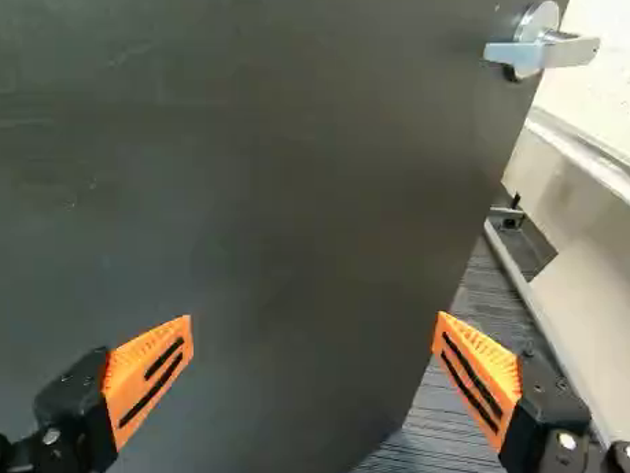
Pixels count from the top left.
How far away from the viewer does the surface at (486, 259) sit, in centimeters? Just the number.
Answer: 163.0
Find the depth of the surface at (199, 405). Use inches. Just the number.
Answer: 14.4
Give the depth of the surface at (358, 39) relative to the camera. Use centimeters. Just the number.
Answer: 27.3
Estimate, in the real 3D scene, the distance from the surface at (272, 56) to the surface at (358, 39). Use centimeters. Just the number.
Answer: 8.3
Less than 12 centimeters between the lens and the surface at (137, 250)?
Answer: no
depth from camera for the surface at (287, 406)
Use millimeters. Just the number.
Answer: 490
